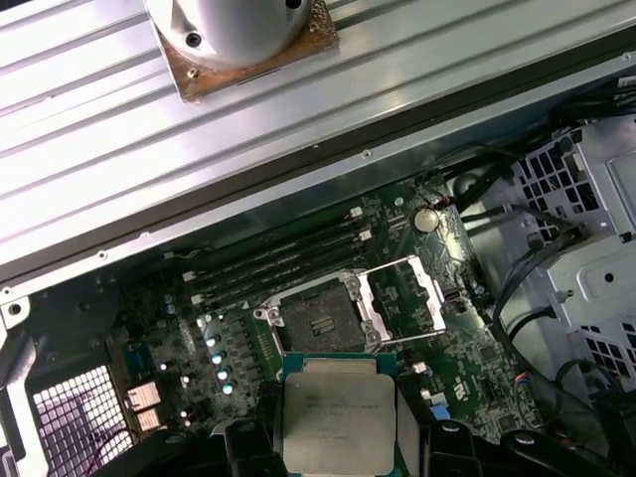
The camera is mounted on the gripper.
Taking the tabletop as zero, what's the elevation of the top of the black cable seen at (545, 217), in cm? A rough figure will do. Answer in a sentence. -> Measured up from the tabletop, the highest point of the black cable seen at (545, 217) is at 6 cm.
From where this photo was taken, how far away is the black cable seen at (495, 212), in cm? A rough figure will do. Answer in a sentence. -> The black cable seen at (495, 212) is at a depth of 35 cm.
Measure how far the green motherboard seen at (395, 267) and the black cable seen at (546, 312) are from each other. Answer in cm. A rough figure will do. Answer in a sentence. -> The Euclidean distance from the green motherboard seen at (395, 267) to the black cable seen at (546, 312) measures 14 cm.
